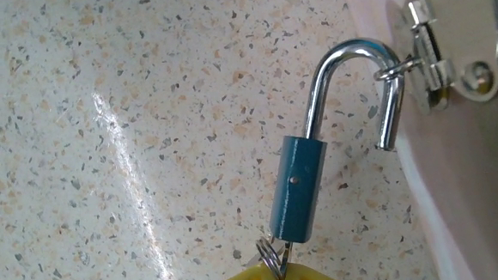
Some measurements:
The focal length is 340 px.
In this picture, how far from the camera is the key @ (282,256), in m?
The key @ (282,256) lies at roughly 0.089m from the camera.
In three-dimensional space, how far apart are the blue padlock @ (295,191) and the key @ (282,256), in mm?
The real-world distance between the blue padlock @ (295,191) and the key @ (282,256) is approximately 23mm.
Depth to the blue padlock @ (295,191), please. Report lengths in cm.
From where the picture was taken, the blue padlock @ (295,191) is about 7.6cm away.
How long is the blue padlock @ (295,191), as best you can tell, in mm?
End to end, the blue padlock @ (295,191) spans about 24mm.
